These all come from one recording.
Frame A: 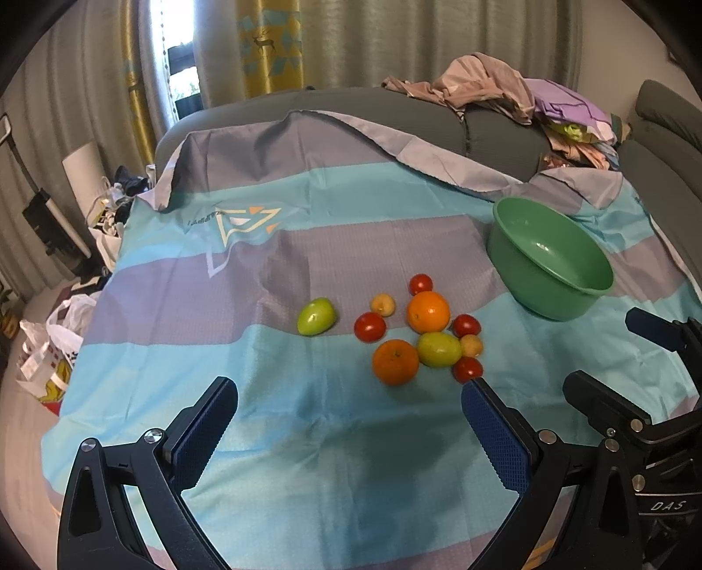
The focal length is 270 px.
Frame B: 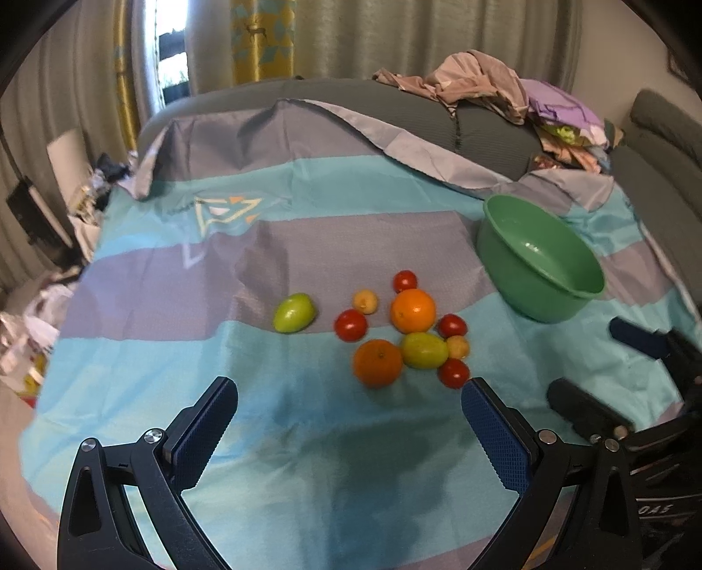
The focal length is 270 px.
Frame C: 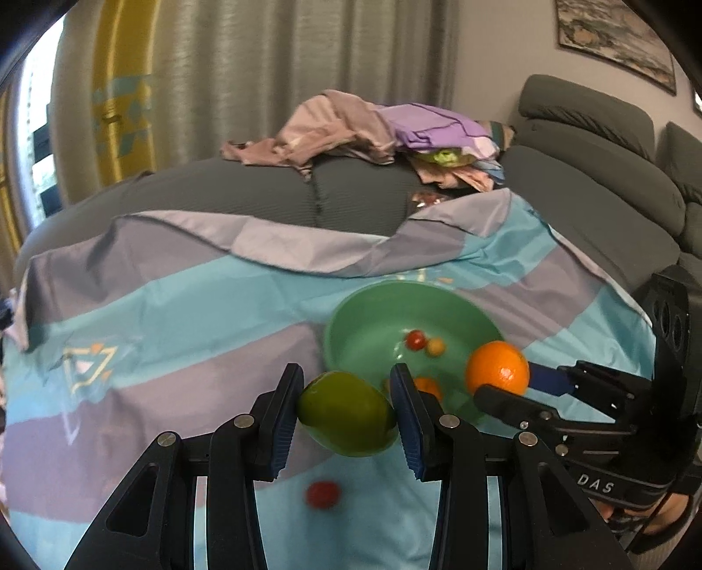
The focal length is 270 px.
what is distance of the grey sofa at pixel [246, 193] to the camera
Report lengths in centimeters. I'd say 46.5cm.
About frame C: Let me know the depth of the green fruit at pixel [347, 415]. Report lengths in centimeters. Looks like 9.3cm.
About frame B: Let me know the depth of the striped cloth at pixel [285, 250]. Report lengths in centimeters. Roughly 32.4cm.
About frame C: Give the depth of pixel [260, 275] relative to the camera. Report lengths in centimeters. Pixel [260, 275] sits about 46.7cm away.
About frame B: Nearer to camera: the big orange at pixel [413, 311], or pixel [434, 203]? Should be the big orange at pixel [413, 311].
